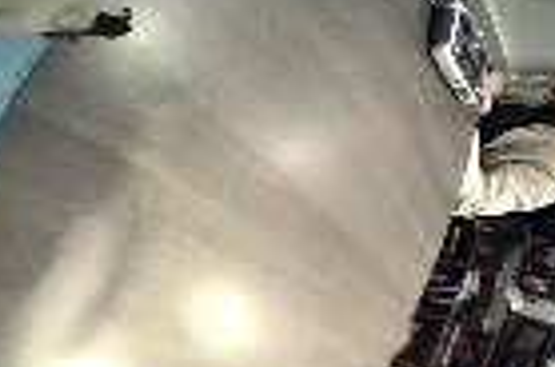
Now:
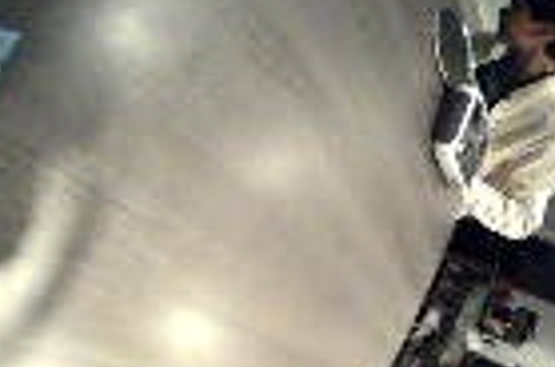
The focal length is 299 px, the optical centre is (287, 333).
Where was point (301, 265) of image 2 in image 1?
[313, 116]
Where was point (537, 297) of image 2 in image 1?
out of view
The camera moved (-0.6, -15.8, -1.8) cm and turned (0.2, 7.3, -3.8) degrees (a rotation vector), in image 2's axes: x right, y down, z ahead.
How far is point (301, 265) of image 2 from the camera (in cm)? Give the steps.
Same point in image 1: (313, 116)
Lens distortion: too large to triangulate
Estimated depth ≈ 29.1 cm
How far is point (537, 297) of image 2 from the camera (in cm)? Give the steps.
Same point in image 1: out of view, so can't triangulate
Estimated depth ≈ 174.2 cm
